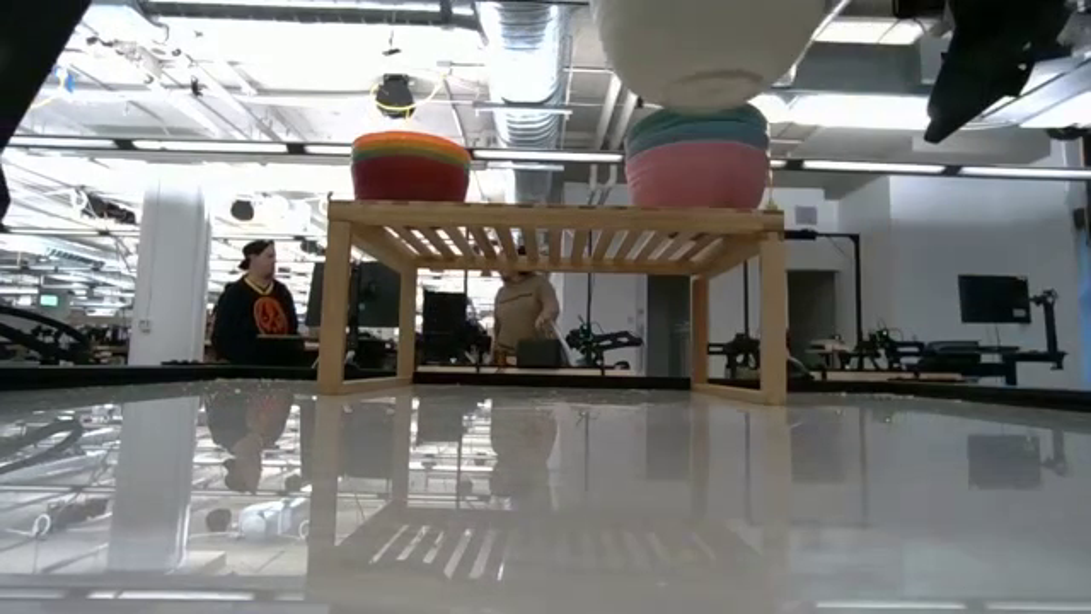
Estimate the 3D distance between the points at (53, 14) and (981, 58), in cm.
60.2
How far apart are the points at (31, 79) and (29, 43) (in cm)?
2.3
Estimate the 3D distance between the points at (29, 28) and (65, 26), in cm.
1.9
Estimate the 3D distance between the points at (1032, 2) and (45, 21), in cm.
61.5
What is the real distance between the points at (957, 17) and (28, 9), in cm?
59.5
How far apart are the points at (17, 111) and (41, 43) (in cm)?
4.9
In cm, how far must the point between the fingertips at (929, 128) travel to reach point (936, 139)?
2.4
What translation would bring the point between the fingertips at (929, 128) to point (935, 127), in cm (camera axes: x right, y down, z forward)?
1.7, -0.7, 1.9
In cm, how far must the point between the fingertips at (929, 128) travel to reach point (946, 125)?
2.9
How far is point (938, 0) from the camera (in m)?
0.425
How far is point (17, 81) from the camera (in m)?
0.361
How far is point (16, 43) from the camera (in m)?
0.350
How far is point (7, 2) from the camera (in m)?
0.336
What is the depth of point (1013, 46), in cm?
35.4
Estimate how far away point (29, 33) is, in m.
0.352
